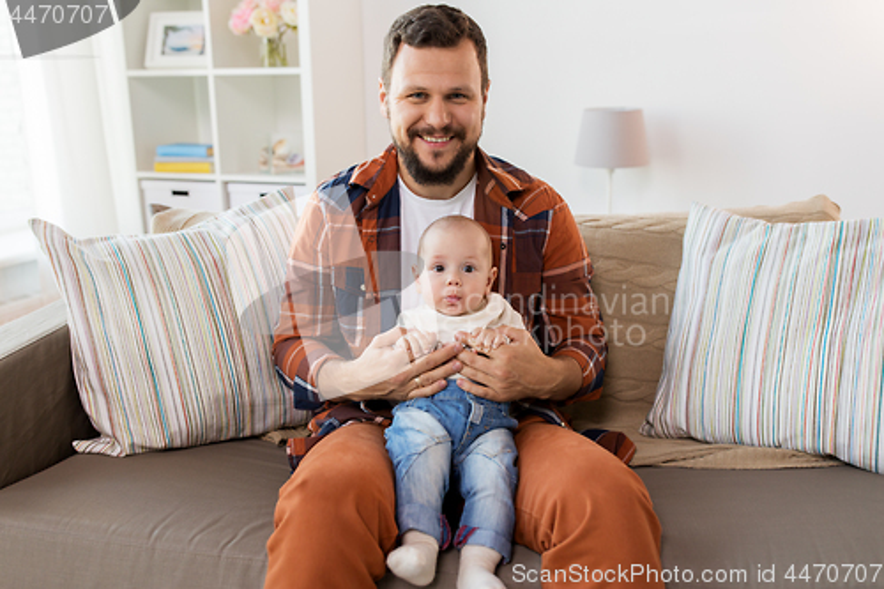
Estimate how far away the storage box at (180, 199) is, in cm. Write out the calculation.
Edge pixels: (142, 200), (218, 191)
Physical size ≈ 34.7 cm
Apparent size = √((218 − 142)² + (200 − 191)²) = 77 px
Focal length ≈ 690 px
Depth = focal length × physical size / apparent size = 690 × 34.7 / 77 = 310.9 cm
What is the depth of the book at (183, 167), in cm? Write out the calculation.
Edge pixels: (153, 167), (213, 167)
Physical size ≈ 26.7 cm
Apparent size = 213 − 153 = 60 px
Depth = focal length × physical size / apparent size = 690 × 26.7 / 60 = 307.1 cm
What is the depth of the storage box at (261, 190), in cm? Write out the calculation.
Edge pixels: (227, 192), (307, 198)
Physical size ≈ 35.4 cm
Apparent size = √((307 − 227)² + (198 − 192)²) = 80 px
Depth = focal length × physical size / apparent size = 690 × 35.4 / 80 = 305.3 cm
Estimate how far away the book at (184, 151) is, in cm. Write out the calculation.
Edge pixels: (156, 149), (213, 151)
Physical size ≈ 25.4 cm
Apparent size = √((213 − 156)² + (151 − 149)²) = 57 px
Depth = focal length × physical size / apparent size = 690 × 25.4 / 57 = 307.5 cm
